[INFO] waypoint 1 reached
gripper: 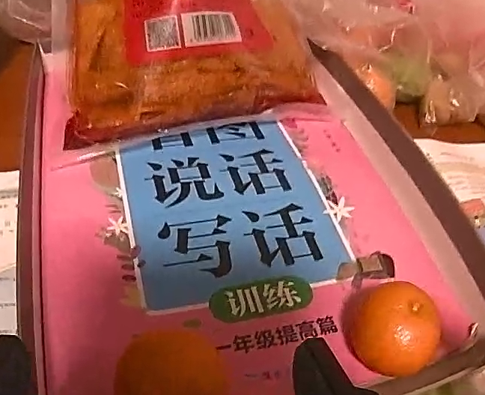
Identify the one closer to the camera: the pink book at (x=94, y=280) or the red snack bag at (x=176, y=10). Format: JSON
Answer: {"answer": "pink book"}
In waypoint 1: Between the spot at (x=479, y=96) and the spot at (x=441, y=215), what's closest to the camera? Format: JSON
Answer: {"answer": "spot at (x=441, y=215)"}
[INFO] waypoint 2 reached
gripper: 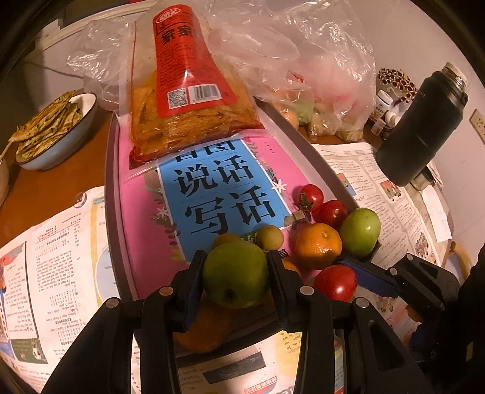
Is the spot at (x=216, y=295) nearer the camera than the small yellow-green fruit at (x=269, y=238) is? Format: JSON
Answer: {"answer": true}
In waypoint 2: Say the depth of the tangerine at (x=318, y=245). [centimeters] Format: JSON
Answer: {"answer_cm": 13.9}
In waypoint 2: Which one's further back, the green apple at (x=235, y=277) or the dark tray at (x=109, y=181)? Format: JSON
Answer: {"answer": "dark tray"}
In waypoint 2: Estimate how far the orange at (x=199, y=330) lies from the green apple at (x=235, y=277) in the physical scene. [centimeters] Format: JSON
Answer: {"answer_cm": 4.4}
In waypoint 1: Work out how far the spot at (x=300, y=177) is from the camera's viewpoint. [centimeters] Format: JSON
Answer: {"answer_cm": 28.4}
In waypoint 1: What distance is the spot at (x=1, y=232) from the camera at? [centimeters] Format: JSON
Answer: {"answer_cm": 23.6}
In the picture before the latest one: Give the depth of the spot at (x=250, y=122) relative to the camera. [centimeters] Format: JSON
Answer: {"answer_cm": 32.2}
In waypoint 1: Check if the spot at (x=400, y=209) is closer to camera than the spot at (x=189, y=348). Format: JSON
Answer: {"answer": false}
